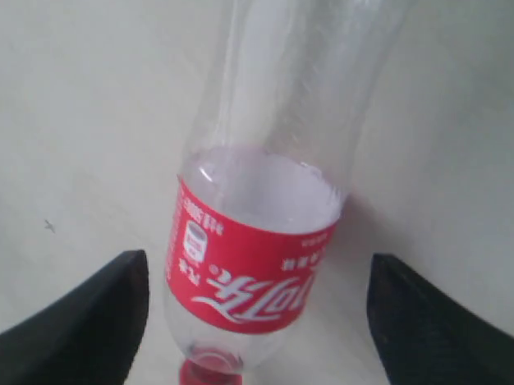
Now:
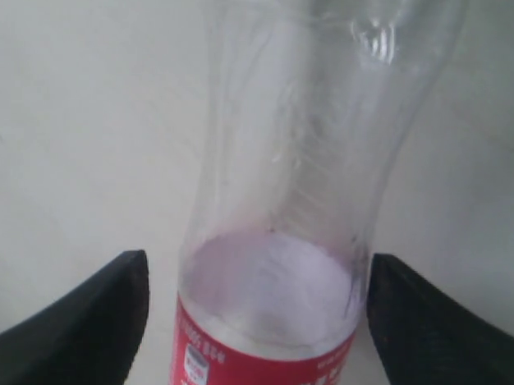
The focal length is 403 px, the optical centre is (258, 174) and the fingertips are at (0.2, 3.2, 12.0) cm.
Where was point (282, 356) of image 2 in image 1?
[272, 228]
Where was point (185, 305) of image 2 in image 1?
[188, 185]
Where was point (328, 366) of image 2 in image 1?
[310, 248]
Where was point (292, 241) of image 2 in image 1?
[286, 162]
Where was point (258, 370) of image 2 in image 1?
[251, 240]
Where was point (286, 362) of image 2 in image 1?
[275, 234]
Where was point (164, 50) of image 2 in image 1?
out of view
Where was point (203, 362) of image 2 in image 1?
[202, 235]
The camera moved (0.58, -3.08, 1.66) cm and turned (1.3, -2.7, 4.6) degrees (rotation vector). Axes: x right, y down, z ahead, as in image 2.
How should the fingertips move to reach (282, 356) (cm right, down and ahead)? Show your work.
Match in image 1: (272, 228)
Lens distortion: small
Corrected for the turn = (272, 228) rotated by (-1.3, 2.7, -4.6) degrees = (296, 235)
Shift in y = 235 - 356 = -121 px
Pixels from centre = 235 - 174 = 61 px
Depth = (focal length × move down - pixels from centre × move ahead) / shift = (403 × (-3.08) - 61 × 1.66) / (-121) = (-1241.24 - 101.26) / (-121) = -1342.5 / (-121) = 11.1 cm
Right of the camera = (x - centre x) × depth / focal length = (282 - 258) × 11.1 / 403 = 0.7 cm
Down from the camera = (y - centre y) × depth / focal length = (356 - 174) × 11.1 / 403 = 5.0 cm
From the fingertips = (right, down, depth) - fingertips = (0.7, 5.0, 11.1) - (0.2, 3.2, 12.0) = (0.5, 1.8, -0.9) cm
Between the fingers? maybe
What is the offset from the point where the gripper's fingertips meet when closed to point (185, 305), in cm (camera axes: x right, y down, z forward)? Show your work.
Match in image 1: (188, 185)
Lens distortion: small
Corrected for the turn = (188, 185) rotated by (-1.3, 2.7, -4.6) degrees = (209, 199)
Shift in y = 199 - 305 = -106 px
Pixels from centre = 199 - 174 = 25 px
Depth = (focal length × move down - pixels from centre × move ahead) / shift = (403 × (-3.08) - 25 × 1.66) / (-106) = (-1241.24 - 41.5) / (-106) = -1282.74 / (-106) = 12.1 cm
Right of the camera = (x - centre x) × depth / focal length = (185 - 258) × 12.1 / 403 = -2.2 cm
Down from the camera = (y - centre y) × depth / focal length = (305 - 174) × 12.1 / 403 = 3.9 cm
From the fingertips = (right, down, depth) - fingertips = (-2.2, 3.9, 12.1) - (0.2, 3.2, 12.0) = (-2.4, 0.7, 0.1) cm
Between the fingers? maybe
